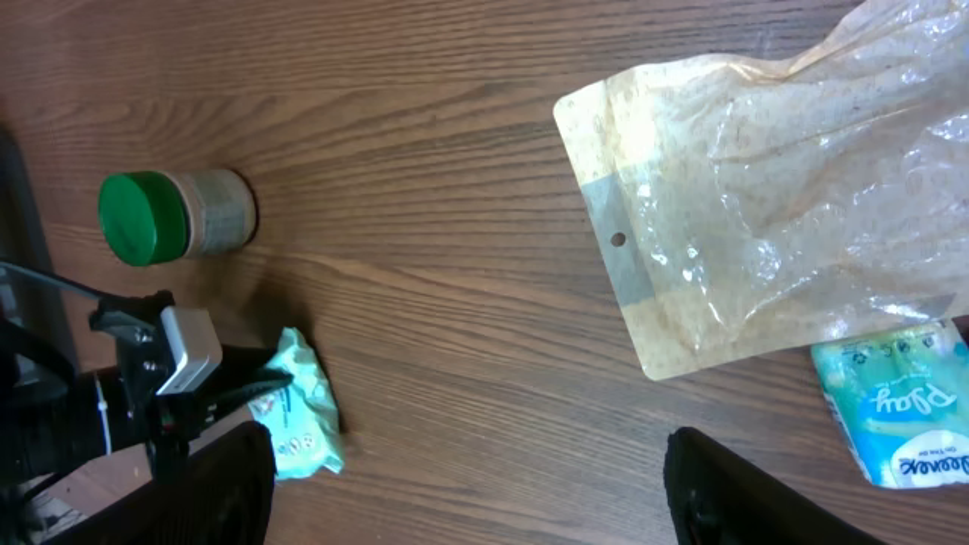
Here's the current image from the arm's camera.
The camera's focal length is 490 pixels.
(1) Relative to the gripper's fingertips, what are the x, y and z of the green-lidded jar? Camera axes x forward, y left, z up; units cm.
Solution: (23.8, 20.9, 7.3)
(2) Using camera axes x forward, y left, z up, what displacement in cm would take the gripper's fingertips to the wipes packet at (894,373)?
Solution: (11.4, -17.8, -0.9)
